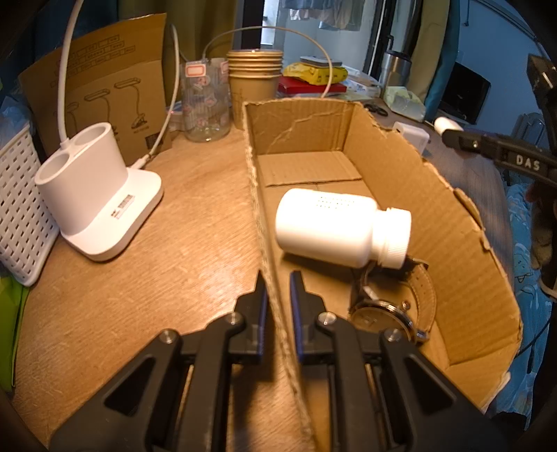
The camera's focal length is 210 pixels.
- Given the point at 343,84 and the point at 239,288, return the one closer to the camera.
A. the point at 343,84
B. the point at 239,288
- B
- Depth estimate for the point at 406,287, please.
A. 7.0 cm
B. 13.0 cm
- B
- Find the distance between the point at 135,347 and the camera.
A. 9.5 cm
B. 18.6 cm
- A
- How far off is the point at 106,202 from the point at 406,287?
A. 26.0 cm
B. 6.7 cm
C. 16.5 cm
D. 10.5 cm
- A
